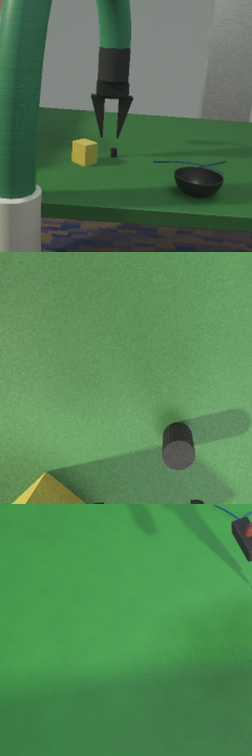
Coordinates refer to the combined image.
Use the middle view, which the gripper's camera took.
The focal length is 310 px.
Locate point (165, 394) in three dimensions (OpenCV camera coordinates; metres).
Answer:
(0.020, 0.008, 0.157)

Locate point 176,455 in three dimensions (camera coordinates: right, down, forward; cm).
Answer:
(2.3, 3.6, 14.4)

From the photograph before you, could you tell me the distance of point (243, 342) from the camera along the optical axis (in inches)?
5.69

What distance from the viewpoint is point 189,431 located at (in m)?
0.157

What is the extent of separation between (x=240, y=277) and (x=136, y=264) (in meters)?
0.048

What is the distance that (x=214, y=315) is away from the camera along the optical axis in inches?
5.62

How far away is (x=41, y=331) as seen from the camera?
0.511 feet

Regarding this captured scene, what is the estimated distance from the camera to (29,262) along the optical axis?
147mm

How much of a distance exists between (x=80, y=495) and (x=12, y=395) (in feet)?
0.215

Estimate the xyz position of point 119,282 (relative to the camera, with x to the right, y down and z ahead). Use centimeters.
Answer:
(-0.3, -4.3, 14.4)

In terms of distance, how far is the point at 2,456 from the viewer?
0.178 metres

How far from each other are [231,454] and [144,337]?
0.077m

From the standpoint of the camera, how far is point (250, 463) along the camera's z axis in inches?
6.39

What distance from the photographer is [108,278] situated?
0.474 ft

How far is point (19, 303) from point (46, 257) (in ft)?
0.081

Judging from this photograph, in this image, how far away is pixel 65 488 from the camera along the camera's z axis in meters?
0.179
